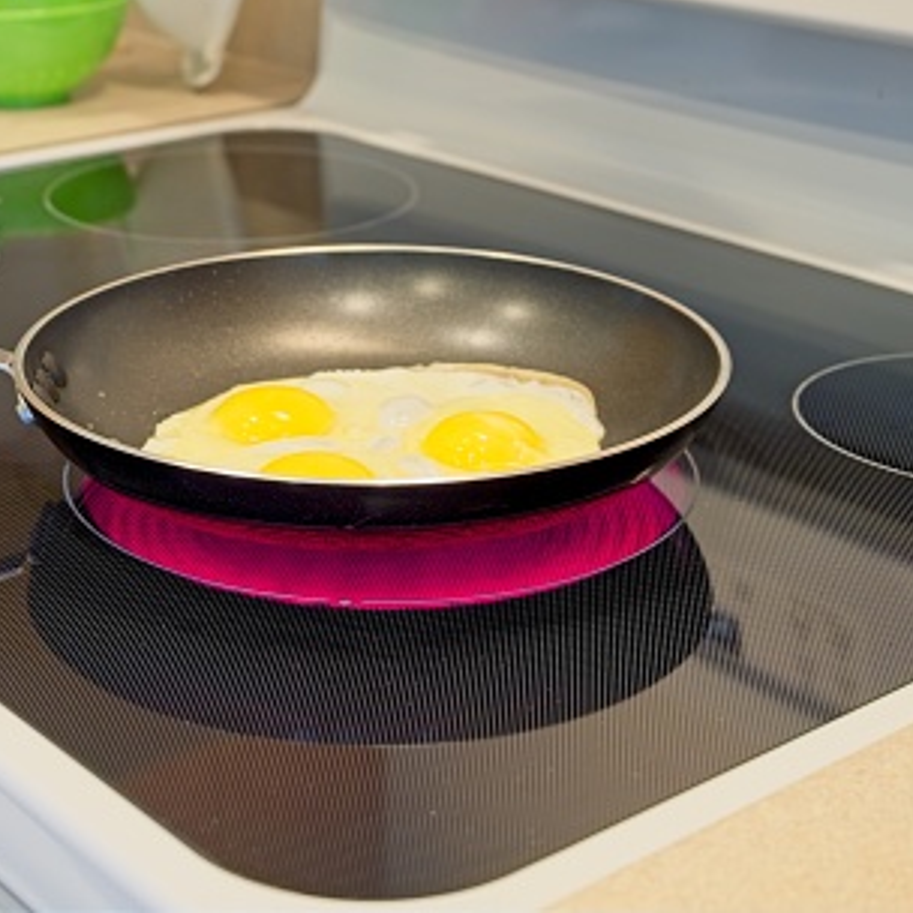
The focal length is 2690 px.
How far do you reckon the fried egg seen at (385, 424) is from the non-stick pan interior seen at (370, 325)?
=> 9.8 cm
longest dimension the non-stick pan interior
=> 26.2 cm
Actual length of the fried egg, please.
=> 15.8 cm
